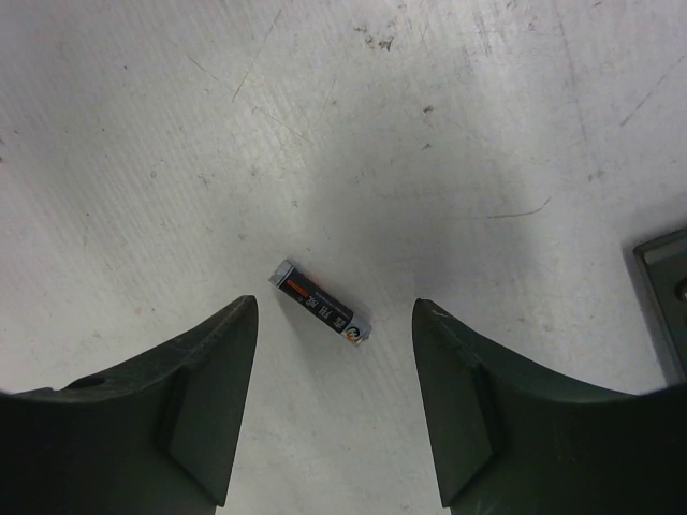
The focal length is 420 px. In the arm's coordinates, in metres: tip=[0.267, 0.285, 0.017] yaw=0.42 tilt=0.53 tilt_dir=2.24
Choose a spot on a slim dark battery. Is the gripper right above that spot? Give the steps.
Slim dark battery: pixel (287, 278)
Going straight down, the gripper lands at: (336, 300)
Gap right in the image ≈ -0.018 m
Gap up in the image ≈ 0.008 m
Image right, in the arm's axes = (cos(yaw), sin(yaw)) = (cos(0.42), sin(0.42)) = (0.913, 0.408)
Image up, in the arm's axes = (-sin(yaw), cos(yaw)) = (-0.408, 0.913)
Move = gap right × image right + gap up × image up = -0.018 × (0.913, 0.408) + 0.008 × (-0.408, 0.913) = (-0.020, 0.000) m
Target = tip + move = (0.267, 0.285) + (-0.020, 0.000) = (0.247, 0.285) m
Distance to move = √((-0.020)² + 0.000²) = 0.02000 m
Lined up (within 0.02 m)? 0.02000 ≥ 0.02, so no
